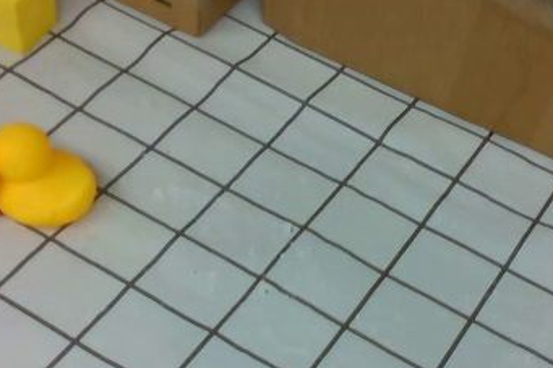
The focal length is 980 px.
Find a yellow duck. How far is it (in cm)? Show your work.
Pixel: (46, 188)
Edge pixels: (7, 216), (58, 149)
Size in pixels = √((58 - 7)² + (216 - 149)²) = 84 px
Actual size ≈ 4.0 cm
Depth = focal length · actual size / size in pixels = 980 · 4.0 / 84 = 46.7 cm
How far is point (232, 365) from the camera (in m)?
0.435
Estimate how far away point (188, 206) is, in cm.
48.9
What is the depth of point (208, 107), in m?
0.533
